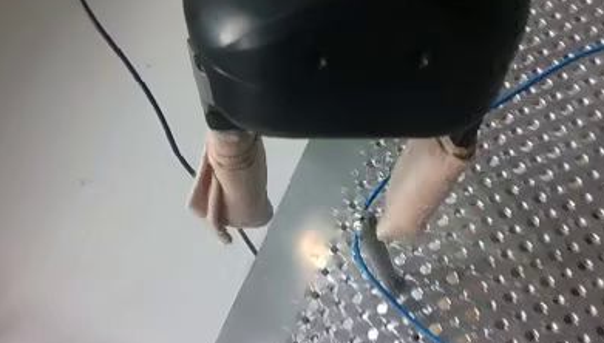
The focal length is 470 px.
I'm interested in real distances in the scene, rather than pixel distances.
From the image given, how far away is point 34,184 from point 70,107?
0.313ft

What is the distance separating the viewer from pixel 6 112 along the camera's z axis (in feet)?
1.83

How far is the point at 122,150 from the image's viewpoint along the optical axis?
49.6cm

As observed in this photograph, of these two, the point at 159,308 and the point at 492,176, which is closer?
the point at 492,176

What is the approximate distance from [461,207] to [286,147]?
6.28 inches

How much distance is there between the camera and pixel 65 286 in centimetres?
44.8

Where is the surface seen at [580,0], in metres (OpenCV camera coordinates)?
(0.241, -0.148, 0.411)

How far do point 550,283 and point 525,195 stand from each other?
66mm

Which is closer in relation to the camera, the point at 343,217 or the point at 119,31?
the point at 343,217

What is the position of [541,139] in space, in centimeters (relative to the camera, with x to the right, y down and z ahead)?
(18.9, -2.5, 37.1)

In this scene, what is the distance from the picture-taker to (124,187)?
18.78 inches

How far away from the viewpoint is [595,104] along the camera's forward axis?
370mm

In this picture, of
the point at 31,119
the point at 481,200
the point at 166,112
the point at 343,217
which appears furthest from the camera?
the point at 31,119

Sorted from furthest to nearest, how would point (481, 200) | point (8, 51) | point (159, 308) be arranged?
point (8, 51) > point (159, 308) > point (481, 200)

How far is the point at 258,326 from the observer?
366 mm

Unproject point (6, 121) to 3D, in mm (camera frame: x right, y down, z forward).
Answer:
(-343, -58, 551)

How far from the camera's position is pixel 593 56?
0.39 m

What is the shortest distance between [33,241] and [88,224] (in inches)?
2.45

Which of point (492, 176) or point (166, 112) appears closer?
point (492, 176)

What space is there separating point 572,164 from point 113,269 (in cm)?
40.4

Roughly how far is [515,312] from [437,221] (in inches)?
3.28

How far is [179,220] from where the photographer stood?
44.4 cm

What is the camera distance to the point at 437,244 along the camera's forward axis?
1.177ft
